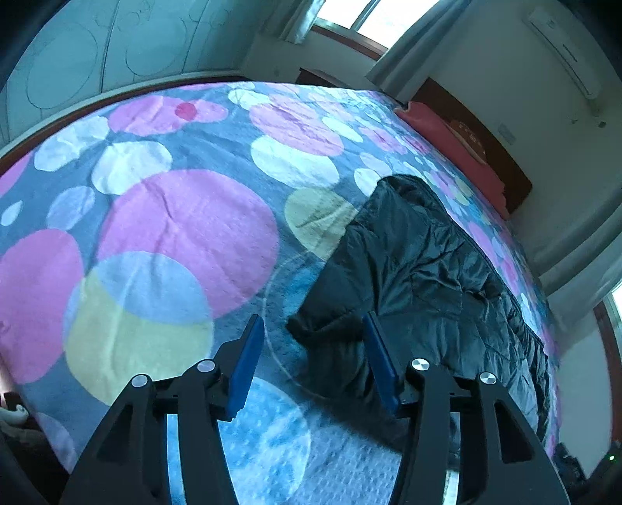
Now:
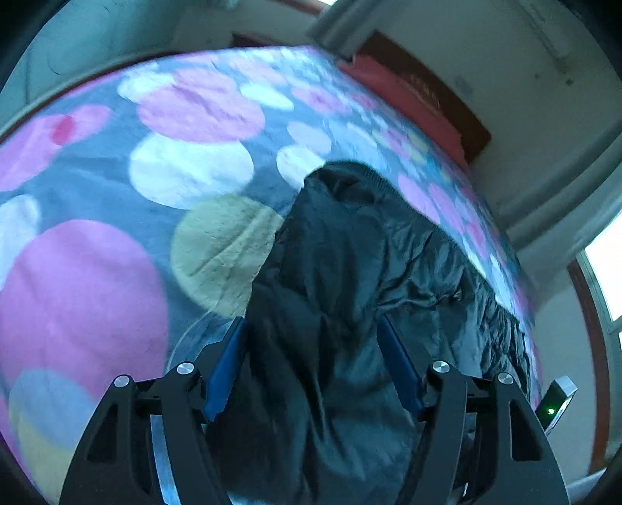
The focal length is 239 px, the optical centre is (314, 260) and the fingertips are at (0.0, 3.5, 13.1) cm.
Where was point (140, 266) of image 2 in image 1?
[261, 211]
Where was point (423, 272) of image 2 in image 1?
[453, 263]
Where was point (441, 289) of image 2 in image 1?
[467, 284]
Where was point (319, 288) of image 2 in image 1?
[384, 240]
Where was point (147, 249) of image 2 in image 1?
[266, 202]
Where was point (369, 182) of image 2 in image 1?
[422, 191]
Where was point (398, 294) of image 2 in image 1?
[432, 269]
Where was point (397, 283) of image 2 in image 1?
[432, 261]
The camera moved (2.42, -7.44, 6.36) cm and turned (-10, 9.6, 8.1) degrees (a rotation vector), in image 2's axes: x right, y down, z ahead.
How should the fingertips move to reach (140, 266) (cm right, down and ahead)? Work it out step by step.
Match in image 1: (261, 211)
Lens distortion: significant, but it mostly cancels in the depth
With the camera's turn undone = (261, 211) rotated by (10, -9.6, -8.1) degrees = (202, 173)
Parallax in y = 173 - 266 = -93 px
Pixels from centre = 173 - 260 = -87 px
Depth = (focal length · move down - pixels from centre · move ahead) / parallax = (239 · (-7.44) - (-87) · 6.36) / (-93) = (-1778.16 - (-553.32)) / (-93) = -1224.84 / (-93) = 13.2 cm
Right of the camera ≈ -12.0 cm
Down from the camera ≈ 0.4 cm
From the fingertips = (right, down, depth) - fingertips = (-12.0, 0.4, 13.2) - (0.0, 3.5, 13.1) = (-12.0, -3.1, 0.1) cm
Between the fingers? no
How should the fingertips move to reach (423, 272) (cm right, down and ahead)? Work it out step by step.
Match in image 1: (453, 263)
Lens distortion: significant, but it mostly cancels in the depth
With the camera's turn undone = (453, 263) rotated by (10, -9.6, -8.1) degrees = (402, 206)
Parallax in y = 206 - 272 = -66 px
Pixels from centre = 206 - 260 = -54 px
Depth = (focal length · move down - pixels from centre · move ahead) / parallax = (239 · (-7.44) - (-54) · 6.36) / (-66) = (-1778.16 - (-343.44)) / (-66) = -1434.72 / (-66) = 21.7 cm
Right of the camera ≈ 10.7 cm
Down from the camera ≈ 1.2 cm
From the fingertips = (right, down, depth) - fingertips = (10.7, 1.2, 21.7) - (0.0, 3.5, 13.1) = (10.7, -2.3, 8.6) cm
Between the fingers? no
